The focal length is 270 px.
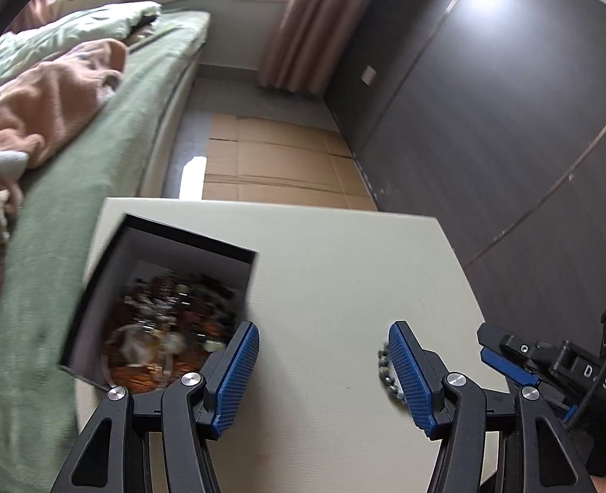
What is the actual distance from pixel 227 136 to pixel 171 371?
3.544 feet

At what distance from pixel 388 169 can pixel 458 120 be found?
1.221 feet

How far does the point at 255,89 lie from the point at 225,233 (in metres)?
1.465

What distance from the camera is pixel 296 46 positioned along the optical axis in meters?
1.147

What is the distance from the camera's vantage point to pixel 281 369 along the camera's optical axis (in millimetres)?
191

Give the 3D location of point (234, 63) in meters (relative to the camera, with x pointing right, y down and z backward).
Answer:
(-0.426, -1.083, -1.300)

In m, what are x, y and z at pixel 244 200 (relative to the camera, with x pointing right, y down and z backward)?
(-0.194, -0.151, -0.868)

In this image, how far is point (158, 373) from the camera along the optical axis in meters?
0.140

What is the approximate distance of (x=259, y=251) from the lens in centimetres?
24.7

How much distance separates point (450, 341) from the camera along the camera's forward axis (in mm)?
251

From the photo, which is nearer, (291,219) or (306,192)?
(291,219)

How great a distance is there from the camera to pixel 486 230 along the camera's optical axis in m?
0.597

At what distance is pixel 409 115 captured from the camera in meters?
0.864

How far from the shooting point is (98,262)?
0.433 feet

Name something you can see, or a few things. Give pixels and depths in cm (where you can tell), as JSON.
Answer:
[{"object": "silver bead bracelet", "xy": [386, 368]}, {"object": "pink blanket", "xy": [44, 100]}, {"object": "green sheet", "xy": [101, 162], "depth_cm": 24.5}, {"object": "dark grey wardrobe wall", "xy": [517, 105], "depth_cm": 46.1}, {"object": "open black box", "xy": [101, 284], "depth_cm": 13.7}, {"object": "white table", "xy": [320, 267], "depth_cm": 25.9}]

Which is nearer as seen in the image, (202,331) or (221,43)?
(202,331)

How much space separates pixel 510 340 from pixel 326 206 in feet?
2.869

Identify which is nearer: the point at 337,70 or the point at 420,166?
the point at 420,166
